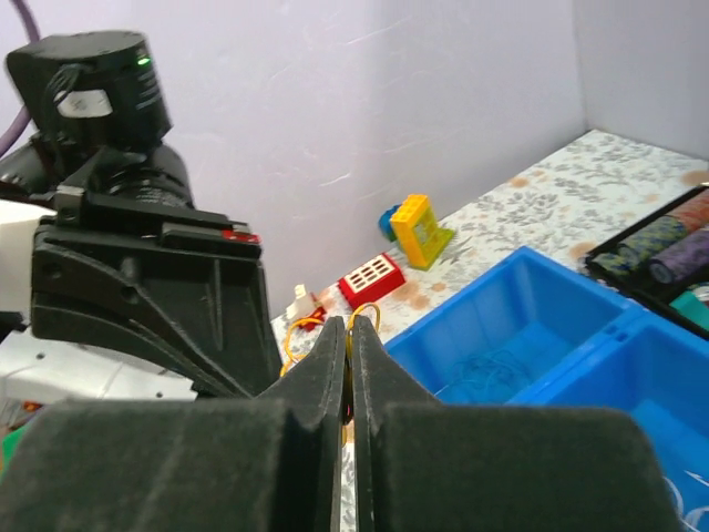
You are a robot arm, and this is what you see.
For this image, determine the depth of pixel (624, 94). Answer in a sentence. The image puts pixel (624, 94) at a depth of 0.712 m.
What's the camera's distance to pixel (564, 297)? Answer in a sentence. Pixel (564, 297) sits 0.463 m from the camera.
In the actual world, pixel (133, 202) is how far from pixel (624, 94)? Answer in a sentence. The Euclidean distance from pixel (133, 202) to pixel (624, 94) measures 0.791 m.
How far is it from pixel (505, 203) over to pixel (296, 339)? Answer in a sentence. The real-world distance between pixel (505, 203) and pixel (296, 339) is approximately 0.430 m.
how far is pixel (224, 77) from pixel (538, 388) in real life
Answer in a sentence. The distance of pixel (538, 388) from pixel (224, 77) is about 0.577 m.
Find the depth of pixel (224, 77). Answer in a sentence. Relative to the camera, pixel (224, 77) sits at a depth of 0.628 m.
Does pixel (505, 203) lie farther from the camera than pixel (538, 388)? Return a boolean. True
